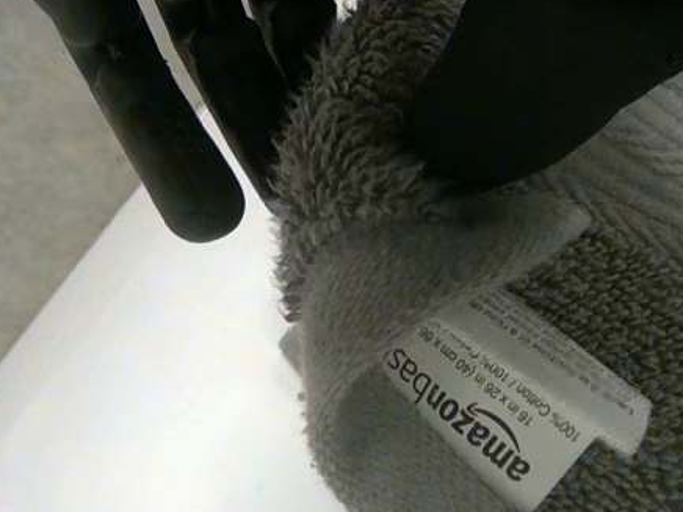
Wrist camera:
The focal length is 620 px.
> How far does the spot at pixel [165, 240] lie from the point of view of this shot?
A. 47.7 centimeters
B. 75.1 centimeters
A. 47.7 centimeters
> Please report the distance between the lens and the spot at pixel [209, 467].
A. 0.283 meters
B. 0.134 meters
A. 0.283 meters
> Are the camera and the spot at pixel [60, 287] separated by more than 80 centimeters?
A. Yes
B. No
B. No
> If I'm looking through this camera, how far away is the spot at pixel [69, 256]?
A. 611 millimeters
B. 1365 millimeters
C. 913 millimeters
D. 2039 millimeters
A. 611 millimeters
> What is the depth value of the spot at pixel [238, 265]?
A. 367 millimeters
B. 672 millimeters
A. 367 millimeters
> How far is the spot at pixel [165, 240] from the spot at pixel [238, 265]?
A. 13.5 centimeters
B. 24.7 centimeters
A. 13.5 centimeters
